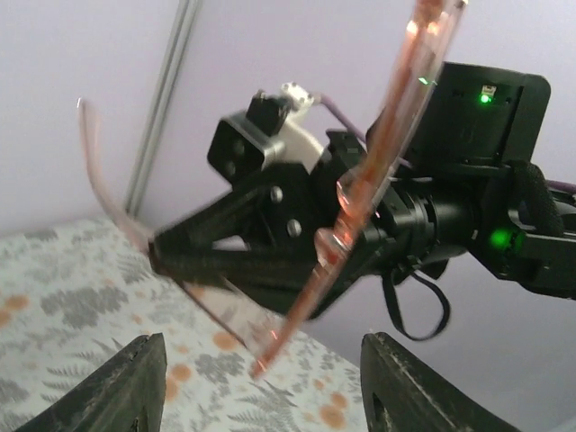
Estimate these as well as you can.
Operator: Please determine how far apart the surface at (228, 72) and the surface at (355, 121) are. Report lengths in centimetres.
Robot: 26.9 cm
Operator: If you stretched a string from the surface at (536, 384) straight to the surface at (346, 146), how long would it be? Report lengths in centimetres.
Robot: 68.3 cm
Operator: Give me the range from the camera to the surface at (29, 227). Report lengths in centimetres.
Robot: 66.0 cm
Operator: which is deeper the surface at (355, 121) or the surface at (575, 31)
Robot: the surface at (355, 121)
